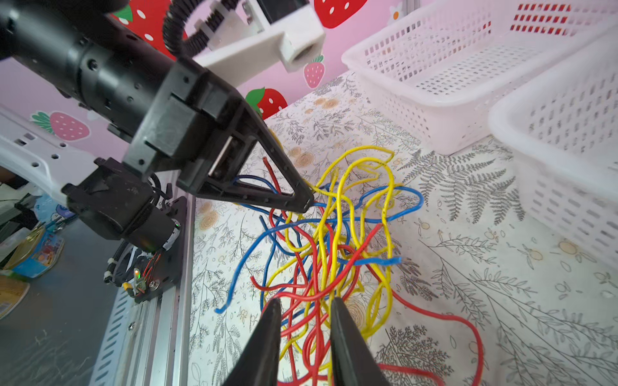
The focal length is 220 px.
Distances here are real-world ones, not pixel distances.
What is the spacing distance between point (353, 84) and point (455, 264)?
1.474 feet

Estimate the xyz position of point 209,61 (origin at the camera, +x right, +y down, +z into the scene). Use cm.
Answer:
(-5.7, -7.1, 12.9)

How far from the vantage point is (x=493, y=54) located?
39.1 centimetres

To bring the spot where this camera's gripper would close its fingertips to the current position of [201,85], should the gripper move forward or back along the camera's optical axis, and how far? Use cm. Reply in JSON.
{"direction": "forward", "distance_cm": 1.7}

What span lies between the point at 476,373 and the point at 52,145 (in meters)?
0.486

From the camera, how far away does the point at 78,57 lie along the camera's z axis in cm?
12.3

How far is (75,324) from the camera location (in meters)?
0.337

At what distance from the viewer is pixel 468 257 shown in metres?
0.208

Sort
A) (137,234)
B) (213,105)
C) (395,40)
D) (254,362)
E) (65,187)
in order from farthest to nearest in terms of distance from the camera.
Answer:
(395,40) → (137,234) → (65,187) → (213,105) → (254,362)

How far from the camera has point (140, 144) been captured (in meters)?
0.110

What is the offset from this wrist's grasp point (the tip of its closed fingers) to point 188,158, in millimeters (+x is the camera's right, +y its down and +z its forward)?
(-69, -67, 36)

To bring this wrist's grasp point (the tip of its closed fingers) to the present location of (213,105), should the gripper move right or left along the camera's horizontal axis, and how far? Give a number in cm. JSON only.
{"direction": "left", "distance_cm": 4.7}

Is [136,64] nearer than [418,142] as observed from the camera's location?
Yes

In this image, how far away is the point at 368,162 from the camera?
34.0cm

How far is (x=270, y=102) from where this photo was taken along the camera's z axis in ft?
2.075

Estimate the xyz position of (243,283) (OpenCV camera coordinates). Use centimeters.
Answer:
(-8.0, 11.7, 28.0)

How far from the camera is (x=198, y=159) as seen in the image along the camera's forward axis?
135 mm

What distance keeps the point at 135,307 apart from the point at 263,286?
0.209 m

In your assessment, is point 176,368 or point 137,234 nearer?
point 176,368

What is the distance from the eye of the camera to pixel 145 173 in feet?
0.370

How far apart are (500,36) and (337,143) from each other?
36.8cm

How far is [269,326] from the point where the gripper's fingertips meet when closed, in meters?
0.023

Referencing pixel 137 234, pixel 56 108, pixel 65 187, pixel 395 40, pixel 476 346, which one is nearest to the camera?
pixel 476 346

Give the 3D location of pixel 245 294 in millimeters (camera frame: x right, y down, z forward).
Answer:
(-74, 125, 269)

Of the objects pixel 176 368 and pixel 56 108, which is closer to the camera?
pixel 176 368

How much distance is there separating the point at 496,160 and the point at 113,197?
1.629 feet

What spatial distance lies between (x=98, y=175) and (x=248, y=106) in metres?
0.291
